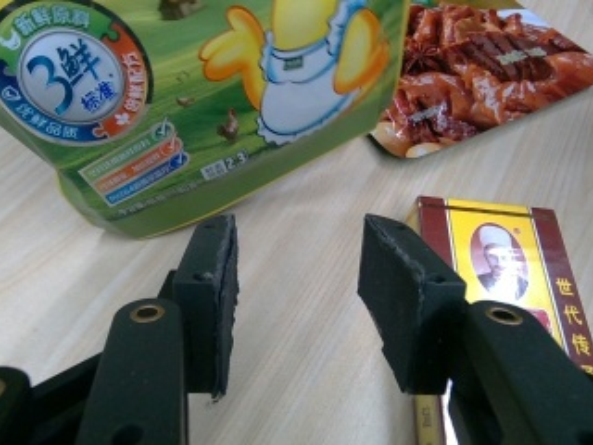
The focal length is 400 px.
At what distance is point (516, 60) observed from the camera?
0.245 metres

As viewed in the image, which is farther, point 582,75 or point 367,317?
point 582,75

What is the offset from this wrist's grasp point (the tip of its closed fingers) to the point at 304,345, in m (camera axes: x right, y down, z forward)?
(0.002, 0.042, 0.047)

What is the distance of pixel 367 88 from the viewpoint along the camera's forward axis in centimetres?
15.6

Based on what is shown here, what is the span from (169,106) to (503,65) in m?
0.202

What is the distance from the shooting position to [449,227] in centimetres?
16.6

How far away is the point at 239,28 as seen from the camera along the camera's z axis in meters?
0.121

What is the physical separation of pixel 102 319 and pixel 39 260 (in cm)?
4.1

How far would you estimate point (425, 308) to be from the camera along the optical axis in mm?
76

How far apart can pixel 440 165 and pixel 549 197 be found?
5.5 cm

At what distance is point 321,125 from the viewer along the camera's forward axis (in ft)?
0.517

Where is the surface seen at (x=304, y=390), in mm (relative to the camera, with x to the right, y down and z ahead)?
(3, 64, 154)

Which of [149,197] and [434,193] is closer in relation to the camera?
[149,197]

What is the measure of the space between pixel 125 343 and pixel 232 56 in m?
0.097

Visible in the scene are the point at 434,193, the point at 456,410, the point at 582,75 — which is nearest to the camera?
the point at 456,410

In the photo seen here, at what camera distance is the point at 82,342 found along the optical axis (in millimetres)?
151

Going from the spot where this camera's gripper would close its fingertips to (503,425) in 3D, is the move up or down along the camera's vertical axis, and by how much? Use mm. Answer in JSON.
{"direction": "down", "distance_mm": 21}

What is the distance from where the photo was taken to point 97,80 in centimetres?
11.3

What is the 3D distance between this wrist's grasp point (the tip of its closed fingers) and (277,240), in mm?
69

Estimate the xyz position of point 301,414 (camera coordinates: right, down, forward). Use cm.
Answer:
(0.1, 7.1, 14.9)

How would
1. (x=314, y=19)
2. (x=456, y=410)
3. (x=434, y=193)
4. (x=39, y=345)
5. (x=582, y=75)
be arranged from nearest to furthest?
1. (x=456, y=410)
2. (x=314, y=19)
3. (x=39, y=345)
4. (x=434, y=193)
5. (x=582, y=75)

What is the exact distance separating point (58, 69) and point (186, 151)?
0.047 meters

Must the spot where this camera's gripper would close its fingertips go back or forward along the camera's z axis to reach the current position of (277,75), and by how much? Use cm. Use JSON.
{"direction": "forward", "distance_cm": 2.2}

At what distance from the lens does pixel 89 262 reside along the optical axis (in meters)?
0.167

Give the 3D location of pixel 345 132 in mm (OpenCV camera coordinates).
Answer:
(20, -37, 167)

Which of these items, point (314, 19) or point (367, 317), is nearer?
point (314, 19)

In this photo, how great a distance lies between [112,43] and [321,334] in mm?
127
